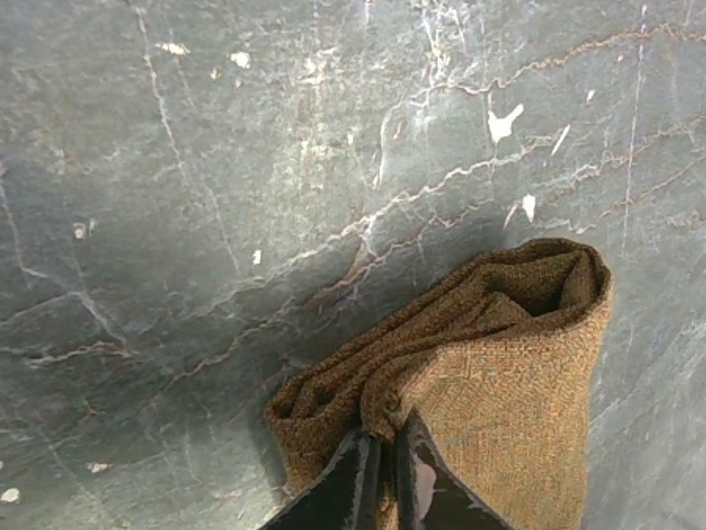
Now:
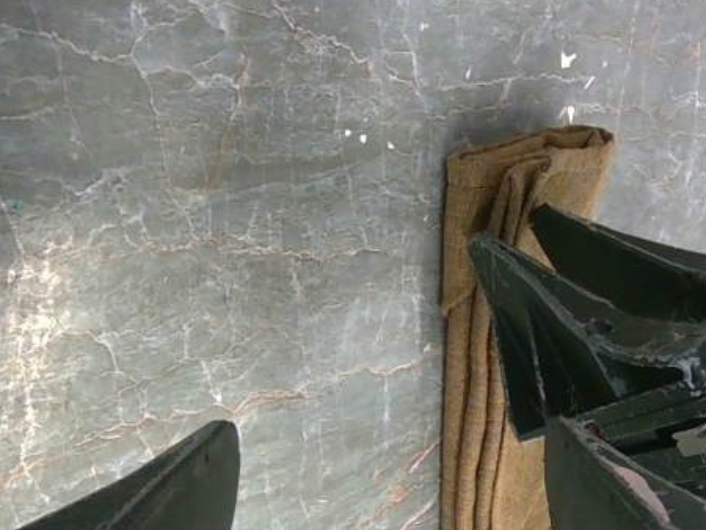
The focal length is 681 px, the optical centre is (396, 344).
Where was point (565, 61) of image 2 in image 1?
[500, 128]
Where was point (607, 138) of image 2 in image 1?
[595, 289]
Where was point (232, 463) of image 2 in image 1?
moved
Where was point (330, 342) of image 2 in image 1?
out of view
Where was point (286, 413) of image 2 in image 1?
out of view
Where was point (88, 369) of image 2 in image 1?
out of view
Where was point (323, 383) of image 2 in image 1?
out of view
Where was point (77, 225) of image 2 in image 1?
out of view
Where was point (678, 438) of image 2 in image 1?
out of view
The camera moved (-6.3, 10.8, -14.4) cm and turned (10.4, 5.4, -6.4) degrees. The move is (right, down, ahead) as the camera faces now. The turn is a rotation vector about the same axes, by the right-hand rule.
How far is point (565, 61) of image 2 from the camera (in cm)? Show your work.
Match in image 1: (500, 128)
Lens distortion: small
Without the rotation = (500, 128) rotated by (-10.4, -5.4, 6.4) degrees = (448, 268)
Shift in y = 268 − 61 = 207 px
Pixels from centre = 268 − 344 = -76 px
Depth = (focal length × move down − pixels from centre × move ahead) / shift = (681 × 10.8 − (-76) × (-14.4)) / 207 = (7354.8 − 1094.4) / 207 = 6260.4 / 207 = 30.2 cm
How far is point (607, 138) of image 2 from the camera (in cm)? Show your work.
Match in image 1: (595, 289)
Lens distortion: small
Without the rotation = (595, 289) rotated by (-10.4, -5.4, 6.4) degrees = (526, 431)
Shift in y = 431 − 138 = 293 px
Pixels from centre = 431 − 344 = 87 px
Depth = (focal length × move down − pixels from centre × move ahead) / shift = (681 × 10.8 − 87 × (-14.4)) / 293 = (7354.8 − (-1252.8)) / 293 = 8607.6 / 293 = 29.4 cm
